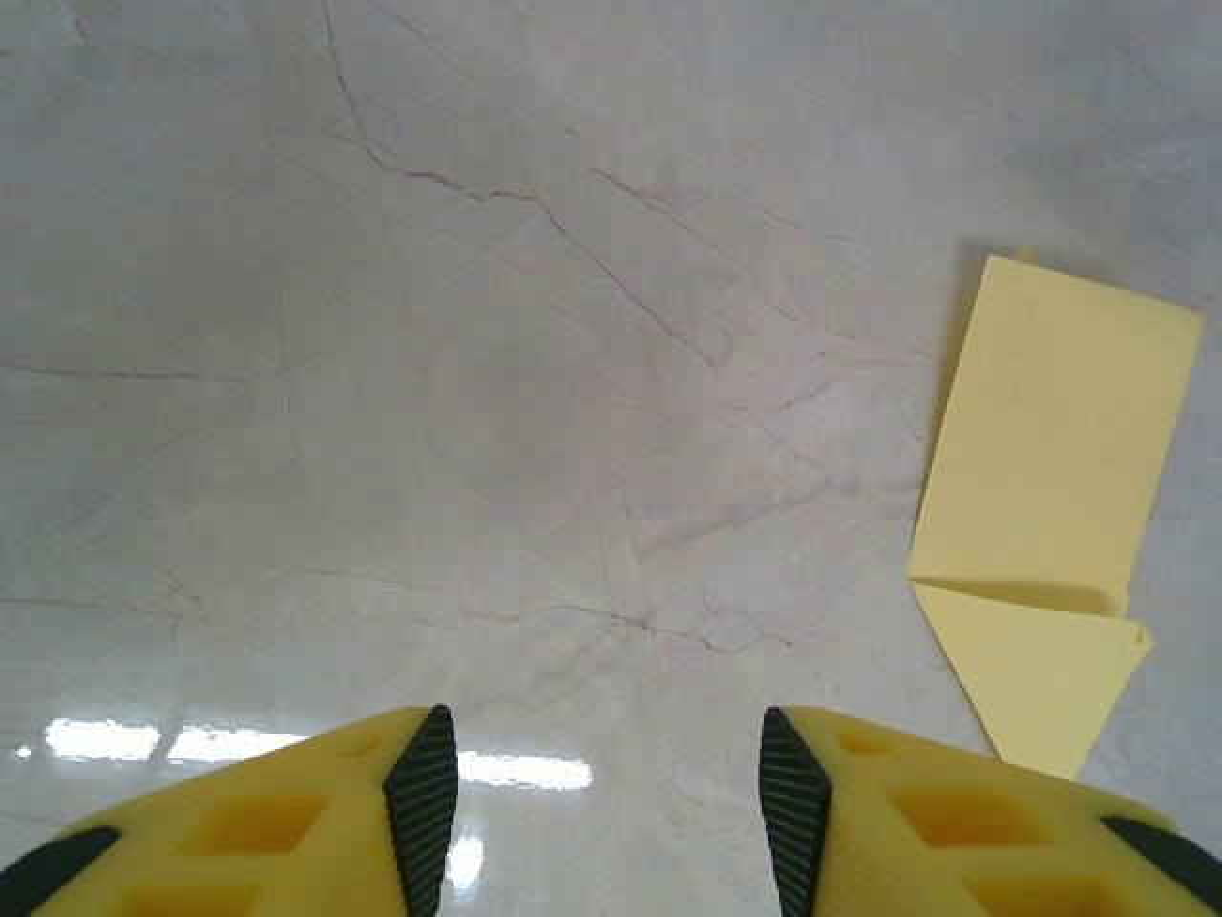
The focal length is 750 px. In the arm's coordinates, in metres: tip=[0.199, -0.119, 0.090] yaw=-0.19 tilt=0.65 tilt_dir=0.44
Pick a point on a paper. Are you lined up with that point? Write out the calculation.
Paper: at (1051, 478)
Where the gripper would land, going straight down: (415, 602)
Gap right in the picture ~ 0.207 m
Gap up in the picture ~ 0.013 m
Picture right, in the arm's axes = (cos(yaw), sin(yaw)) = (cos(-0.19), sin(-0.19)) = (0.982, -0.189)
Picture up, in the arm's axes = (-sin(yaw), cos(yaw)) = (0.189, 0.982)
Move = gap right * picture right + gap up * picture up = 0.207 * (0.982, -0.189) + 0.013 * (0.189, 0.982) = (0.206, -0.026) m
Target = tip + move = (0.199, -0.119) + (0.206, -0.026) = (0.405, -0.145) m
Length of the move = sqrt(0.206**2 + (-0.026)**2) = 0.208 m
Lined up (within 0.02 m)? 0.208 >= 0.02, so no
